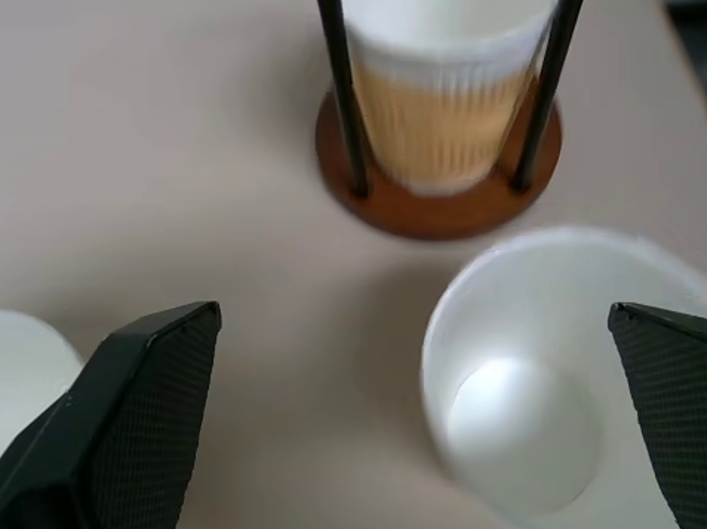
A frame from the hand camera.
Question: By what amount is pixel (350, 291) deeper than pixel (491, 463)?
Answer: The front-to-back separation from pixel (491, 463) back to pixel (350, 291) is 3.2 cm.

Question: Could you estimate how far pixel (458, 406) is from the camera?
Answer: The estimated depth of pixel (458, 406) from the camera is 20.6 cm.

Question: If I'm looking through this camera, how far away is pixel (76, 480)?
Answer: Judging by eye, pixel (76, 480) is 5.8 cm from the camera.

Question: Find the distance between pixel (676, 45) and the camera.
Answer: Pixel (676, 45) is at a depth of 26.4 cm.

